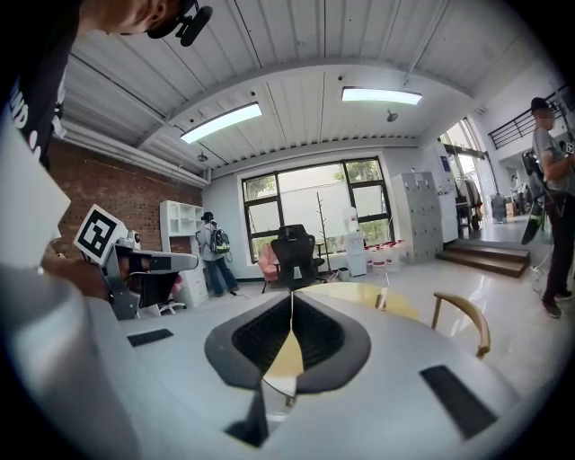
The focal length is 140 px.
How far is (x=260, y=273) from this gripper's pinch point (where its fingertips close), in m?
3.241

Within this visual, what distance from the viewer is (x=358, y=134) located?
250.6 centimetres

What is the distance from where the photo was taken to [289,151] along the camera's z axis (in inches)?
114.44

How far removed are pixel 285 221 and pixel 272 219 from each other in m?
0.328

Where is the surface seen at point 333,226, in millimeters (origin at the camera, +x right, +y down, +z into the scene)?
(1002, 36, 3137)

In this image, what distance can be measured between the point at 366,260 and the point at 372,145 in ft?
8.591

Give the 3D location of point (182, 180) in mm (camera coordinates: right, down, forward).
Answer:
(-2519, -1047, 2551)

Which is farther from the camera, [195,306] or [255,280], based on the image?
[255,280]

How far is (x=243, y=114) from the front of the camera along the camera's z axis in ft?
4.453

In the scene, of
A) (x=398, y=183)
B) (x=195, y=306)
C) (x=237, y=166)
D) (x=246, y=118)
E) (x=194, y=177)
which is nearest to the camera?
(x=246, y=118)

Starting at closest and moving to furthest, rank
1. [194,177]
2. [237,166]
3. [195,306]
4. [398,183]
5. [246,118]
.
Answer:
1. [246,118]
2. [195,306]
3. [398,183]
4. [194,177]
5. [237,166]

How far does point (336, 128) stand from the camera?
7.556 ft

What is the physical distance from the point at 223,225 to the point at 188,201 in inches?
41.89

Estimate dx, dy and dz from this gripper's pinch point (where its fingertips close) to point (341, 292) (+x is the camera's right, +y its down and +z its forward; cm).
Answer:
(24.7, 26.9, 48.1)

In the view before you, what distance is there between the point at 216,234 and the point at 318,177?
262.0 centimetres

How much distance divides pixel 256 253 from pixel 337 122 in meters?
3.464

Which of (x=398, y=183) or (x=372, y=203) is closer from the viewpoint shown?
(x=398, y=183)

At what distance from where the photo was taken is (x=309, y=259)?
1.633 m

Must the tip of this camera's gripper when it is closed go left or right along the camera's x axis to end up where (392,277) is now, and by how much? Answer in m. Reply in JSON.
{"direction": "right", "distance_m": 1.774}

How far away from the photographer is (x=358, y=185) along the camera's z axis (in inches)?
119.97

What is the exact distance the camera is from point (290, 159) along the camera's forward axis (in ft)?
9.877

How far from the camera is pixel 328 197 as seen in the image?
3171 mm

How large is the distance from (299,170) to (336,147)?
1.043 meters

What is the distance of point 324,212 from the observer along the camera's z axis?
3172 mm

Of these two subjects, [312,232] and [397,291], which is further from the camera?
[312,232]

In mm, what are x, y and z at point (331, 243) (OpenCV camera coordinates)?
(939, 444, 3136)

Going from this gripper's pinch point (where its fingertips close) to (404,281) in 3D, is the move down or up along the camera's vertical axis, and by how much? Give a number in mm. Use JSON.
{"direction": "down", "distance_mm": 850}
